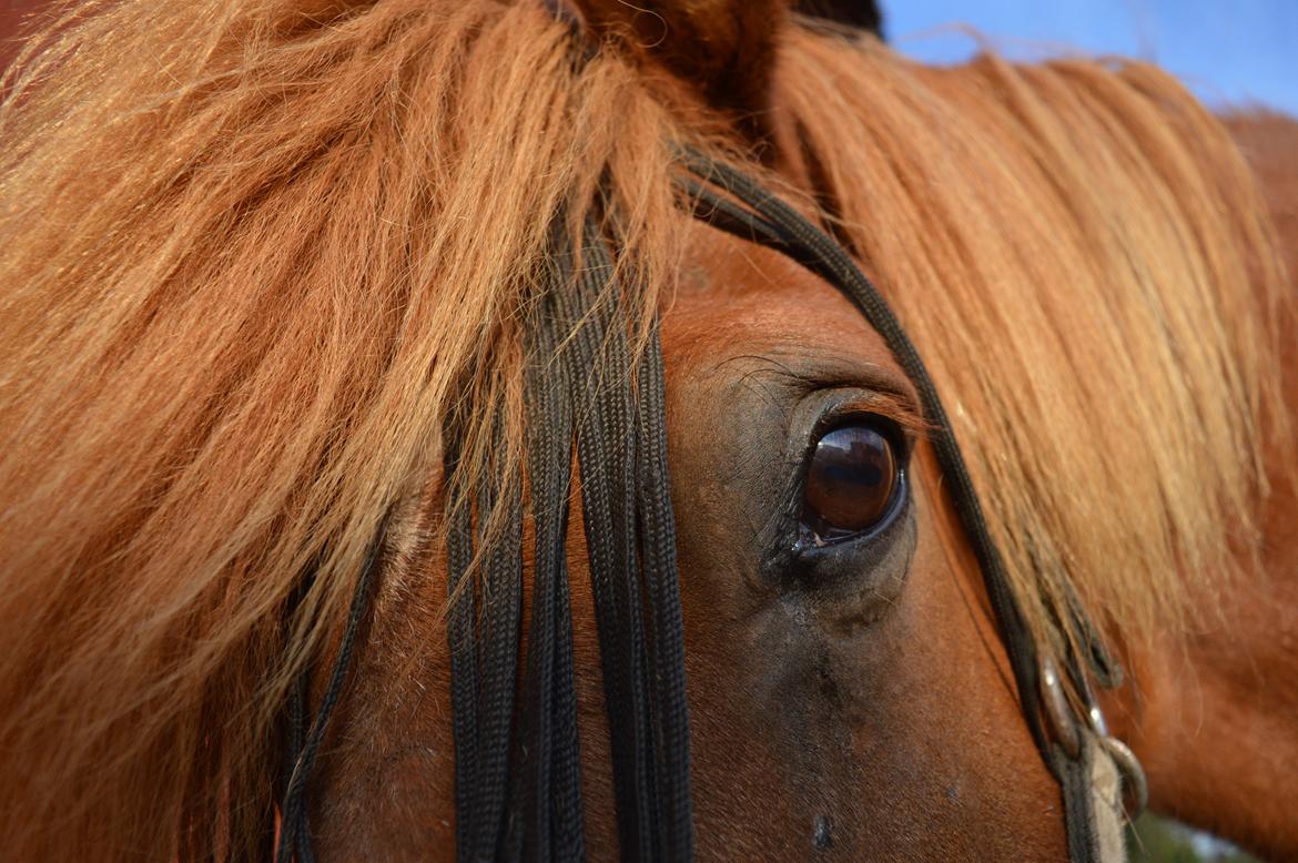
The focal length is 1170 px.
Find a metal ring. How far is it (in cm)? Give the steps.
Pixel: (1060, 710)
Opposite edges: (1043, 659), (1075, 759)
Apparent size = √((1075 - 1043)² + (759 - 659)²) = 105 px
Physical size ≈ 3.1 cm
Depth = focal length · physical size / apparent size = 1170 · 3.1 / 105 = 34.5 cm
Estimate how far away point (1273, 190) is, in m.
0.460
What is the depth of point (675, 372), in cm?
30.1
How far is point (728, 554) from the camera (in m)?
0.290
